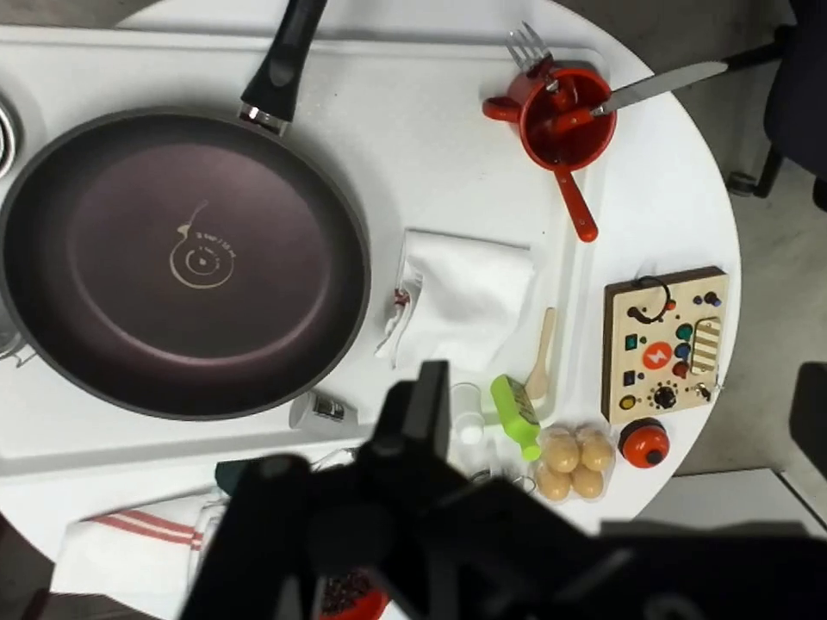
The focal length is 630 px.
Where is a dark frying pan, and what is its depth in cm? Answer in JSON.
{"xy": [184, 296], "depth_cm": 63.1}
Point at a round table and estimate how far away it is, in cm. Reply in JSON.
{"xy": [662, 198], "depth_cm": 71.5}
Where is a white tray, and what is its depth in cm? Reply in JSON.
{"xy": [413, 129], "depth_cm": 61.1}
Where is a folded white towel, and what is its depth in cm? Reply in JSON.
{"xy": [475, 294], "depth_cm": 68.1}
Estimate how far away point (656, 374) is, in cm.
79.9
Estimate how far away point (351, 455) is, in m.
0.763
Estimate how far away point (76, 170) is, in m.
0.546
